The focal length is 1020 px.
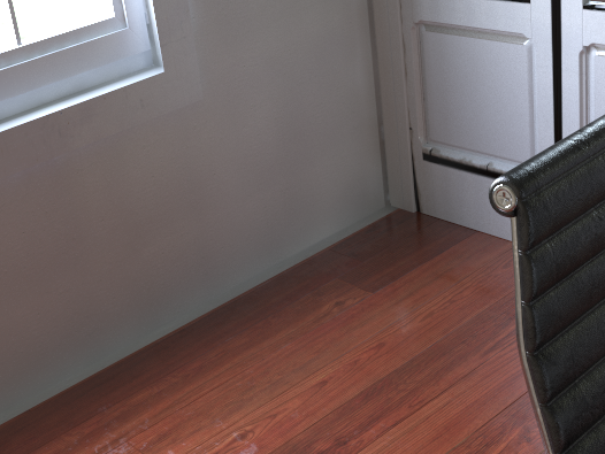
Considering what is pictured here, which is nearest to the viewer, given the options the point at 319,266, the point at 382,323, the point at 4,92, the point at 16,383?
the point at 4,92

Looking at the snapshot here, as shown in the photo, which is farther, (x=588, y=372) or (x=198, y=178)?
(x=198, y=178)

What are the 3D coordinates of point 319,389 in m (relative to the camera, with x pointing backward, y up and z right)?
(-2.47, -0.38, 0.04)

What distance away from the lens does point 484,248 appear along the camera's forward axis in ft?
9.86

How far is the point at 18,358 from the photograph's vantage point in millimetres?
2521

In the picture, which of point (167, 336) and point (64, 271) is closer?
point (64, 271)

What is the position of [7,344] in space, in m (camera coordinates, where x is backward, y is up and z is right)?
(-2.49, -0.29, -0.73)

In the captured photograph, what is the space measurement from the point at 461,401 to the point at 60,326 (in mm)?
1008

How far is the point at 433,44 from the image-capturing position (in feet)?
9.71

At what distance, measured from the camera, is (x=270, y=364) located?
2578 millimetres

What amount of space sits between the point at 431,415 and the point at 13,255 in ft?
3.45

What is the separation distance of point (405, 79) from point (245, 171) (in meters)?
0.58

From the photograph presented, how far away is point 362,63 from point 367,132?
225 mm

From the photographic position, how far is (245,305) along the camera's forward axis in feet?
9.36

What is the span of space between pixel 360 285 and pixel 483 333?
1.35 ft

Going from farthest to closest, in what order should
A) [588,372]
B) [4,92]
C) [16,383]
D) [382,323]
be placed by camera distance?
[382,323], [16,383], [4,92], [588,372]

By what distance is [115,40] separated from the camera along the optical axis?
2554 mm

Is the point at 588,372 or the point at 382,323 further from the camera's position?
the point at 382,323

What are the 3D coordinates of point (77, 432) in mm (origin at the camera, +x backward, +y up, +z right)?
(-2400, -486, -531)

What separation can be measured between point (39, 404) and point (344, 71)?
1.32 meters

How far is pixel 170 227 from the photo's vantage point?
2.75 m

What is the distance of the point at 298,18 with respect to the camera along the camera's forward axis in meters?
2.88

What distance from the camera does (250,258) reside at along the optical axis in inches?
118
